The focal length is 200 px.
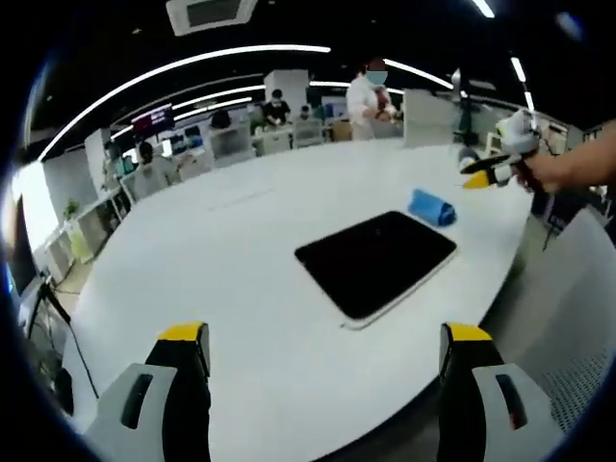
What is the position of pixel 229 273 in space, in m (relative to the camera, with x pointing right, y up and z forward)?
(-0.139, -0.059, 0.287)

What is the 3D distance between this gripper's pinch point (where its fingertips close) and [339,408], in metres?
0.100

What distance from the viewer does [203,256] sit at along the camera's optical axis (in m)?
0.329

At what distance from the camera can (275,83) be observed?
4509mm

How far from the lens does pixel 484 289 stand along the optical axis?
8.19 inches

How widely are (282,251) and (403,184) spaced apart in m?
0.408

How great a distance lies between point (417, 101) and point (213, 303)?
132.5 cm

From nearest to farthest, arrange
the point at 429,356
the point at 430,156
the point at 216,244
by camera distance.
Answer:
the point at 429,356 → the point at 216,244 → the point at 430,156

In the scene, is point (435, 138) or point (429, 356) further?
point (435, 138)

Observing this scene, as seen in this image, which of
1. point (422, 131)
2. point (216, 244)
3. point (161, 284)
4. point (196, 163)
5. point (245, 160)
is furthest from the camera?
point (196, 163)

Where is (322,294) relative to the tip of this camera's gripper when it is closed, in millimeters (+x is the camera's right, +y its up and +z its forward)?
(6, -22, 120)

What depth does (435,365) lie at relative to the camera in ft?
0.479

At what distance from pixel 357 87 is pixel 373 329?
1.783m

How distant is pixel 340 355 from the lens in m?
0.174

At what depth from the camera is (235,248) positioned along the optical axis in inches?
13.46

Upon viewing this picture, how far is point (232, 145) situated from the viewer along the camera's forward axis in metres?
1.774

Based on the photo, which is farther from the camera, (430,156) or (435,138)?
(435,138)

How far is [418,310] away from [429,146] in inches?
51.48

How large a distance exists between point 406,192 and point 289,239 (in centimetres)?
33.2

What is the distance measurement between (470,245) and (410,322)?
7.99 inches

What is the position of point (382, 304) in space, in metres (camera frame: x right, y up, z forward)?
(0.071, -0.079, 0.216)

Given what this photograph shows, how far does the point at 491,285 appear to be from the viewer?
0.210m

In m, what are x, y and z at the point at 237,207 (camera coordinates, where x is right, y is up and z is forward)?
(-0.217, 0.073, 0.500)

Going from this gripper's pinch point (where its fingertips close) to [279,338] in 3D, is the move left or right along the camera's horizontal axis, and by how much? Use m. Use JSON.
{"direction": "left", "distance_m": 0.041}

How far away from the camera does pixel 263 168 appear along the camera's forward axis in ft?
2.717

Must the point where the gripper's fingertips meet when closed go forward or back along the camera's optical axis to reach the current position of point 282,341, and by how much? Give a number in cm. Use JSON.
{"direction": "forward", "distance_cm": 6.8}

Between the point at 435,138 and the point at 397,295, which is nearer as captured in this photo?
the point at 397,295
